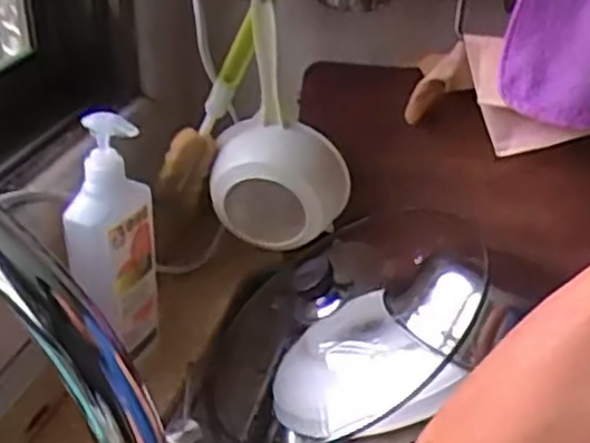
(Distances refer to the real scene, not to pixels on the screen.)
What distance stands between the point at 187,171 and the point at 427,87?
248mm

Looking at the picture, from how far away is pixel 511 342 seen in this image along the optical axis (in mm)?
367

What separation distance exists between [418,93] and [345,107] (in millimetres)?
82

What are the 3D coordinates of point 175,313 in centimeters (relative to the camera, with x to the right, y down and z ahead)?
(-12.7, 9.7, 82.6)

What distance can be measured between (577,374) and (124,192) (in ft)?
1.353

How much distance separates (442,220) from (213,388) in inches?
10.92

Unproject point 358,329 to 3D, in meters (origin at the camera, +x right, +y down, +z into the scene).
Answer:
(0.063, 0.107, 0.761)

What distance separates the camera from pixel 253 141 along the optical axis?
735 millimetres

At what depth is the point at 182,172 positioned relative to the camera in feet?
2.500

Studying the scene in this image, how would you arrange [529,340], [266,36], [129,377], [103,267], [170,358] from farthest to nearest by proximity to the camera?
[170,358] > [266,36] > [103,267] > [529,340] > [129,377]

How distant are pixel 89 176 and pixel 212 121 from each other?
15.6 centimetres

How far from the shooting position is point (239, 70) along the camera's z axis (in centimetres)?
74.5

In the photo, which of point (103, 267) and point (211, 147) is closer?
point (103, 267)

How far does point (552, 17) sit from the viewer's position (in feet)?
2.057

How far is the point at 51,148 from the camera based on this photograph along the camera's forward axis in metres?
0.674

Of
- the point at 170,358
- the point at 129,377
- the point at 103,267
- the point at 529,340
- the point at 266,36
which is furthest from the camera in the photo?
the point at 170,358

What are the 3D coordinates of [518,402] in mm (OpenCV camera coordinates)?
(103, 83, 351)

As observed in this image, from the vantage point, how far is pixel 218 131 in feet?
2.476

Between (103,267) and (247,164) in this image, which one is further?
(247,164)

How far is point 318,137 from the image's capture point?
765 millimetres

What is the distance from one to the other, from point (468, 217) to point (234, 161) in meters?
0.237

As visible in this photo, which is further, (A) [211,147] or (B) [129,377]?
(A) [211,147]

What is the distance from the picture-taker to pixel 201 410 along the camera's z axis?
69.8cm
